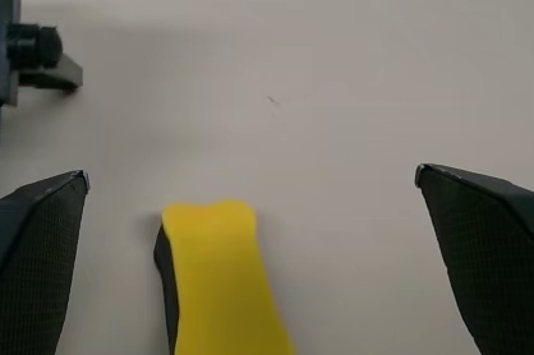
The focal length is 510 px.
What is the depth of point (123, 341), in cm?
17.0
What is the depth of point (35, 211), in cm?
7.4
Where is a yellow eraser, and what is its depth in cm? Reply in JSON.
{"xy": [233, 354], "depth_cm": 14.9}
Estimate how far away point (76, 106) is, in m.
0.240
